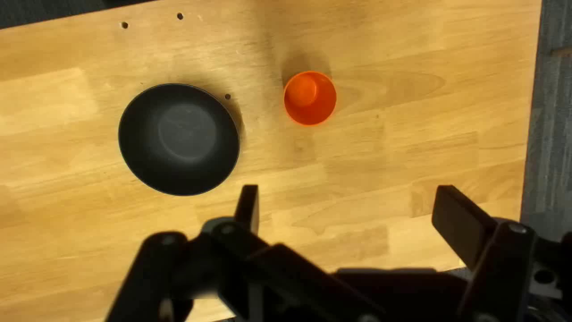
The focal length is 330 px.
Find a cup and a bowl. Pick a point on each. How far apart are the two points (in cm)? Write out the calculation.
Cup: pixel (309, 98), depth ≈ 51.9 cm
Bowl: pixel (179, 139), depth ≈ 52.7 cm
Difference in the image plane ≈ 21.8 cm
Depth difference = 52.7 − 51.9 = 0.8 cm
Distance = √(difference in the image plane² + depth difference²) = √(21.8² + 0.8²) = 21.8 cm
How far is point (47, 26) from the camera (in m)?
0.467
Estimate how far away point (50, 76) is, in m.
0.491
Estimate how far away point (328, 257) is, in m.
0.649
